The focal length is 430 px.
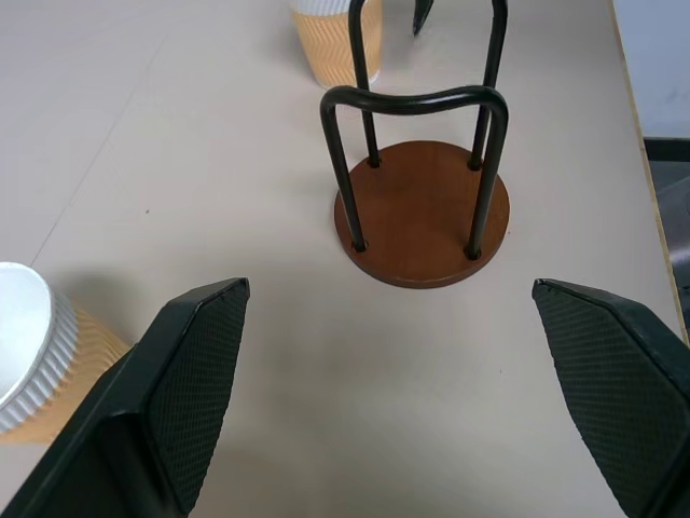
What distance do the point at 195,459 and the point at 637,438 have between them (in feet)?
0.238

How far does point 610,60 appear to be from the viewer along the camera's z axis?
31.3 cm

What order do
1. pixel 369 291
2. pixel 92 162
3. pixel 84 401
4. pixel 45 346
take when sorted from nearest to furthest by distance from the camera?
pixel 84 401 → pixel 45 346 → pixel 369 291 → pixel 92 162

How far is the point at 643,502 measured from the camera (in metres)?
0.066

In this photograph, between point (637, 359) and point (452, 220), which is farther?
point (452, 220)

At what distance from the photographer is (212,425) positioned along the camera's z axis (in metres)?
0.080

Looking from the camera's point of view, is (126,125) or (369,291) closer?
(369,291)

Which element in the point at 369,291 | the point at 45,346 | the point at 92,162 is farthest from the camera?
the point at 92,162

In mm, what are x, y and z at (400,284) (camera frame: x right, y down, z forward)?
(32, 14, 245)

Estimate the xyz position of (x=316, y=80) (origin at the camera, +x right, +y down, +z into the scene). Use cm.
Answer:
(-2.3, -14.7, 34.5)

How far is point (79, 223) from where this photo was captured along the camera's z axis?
31.6 centimetres

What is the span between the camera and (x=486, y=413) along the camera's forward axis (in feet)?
0.673

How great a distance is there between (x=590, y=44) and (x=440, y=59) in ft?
0.376

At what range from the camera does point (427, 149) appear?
0.934 feet

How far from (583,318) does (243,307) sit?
74mm

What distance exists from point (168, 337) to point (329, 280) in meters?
0.189

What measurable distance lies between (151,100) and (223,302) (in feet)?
1.145

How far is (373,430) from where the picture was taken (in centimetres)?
20.9

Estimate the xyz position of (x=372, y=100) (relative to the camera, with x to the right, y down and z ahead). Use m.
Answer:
(0.009, -0.055, 0.146)

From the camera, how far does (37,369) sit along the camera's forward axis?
0.537 ft

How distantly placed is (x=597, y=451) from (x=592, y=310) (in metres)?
0.027

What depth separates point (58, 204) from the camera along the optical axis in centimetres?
32.9

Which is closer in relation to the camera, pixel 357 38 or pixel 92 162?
pixel 357 38
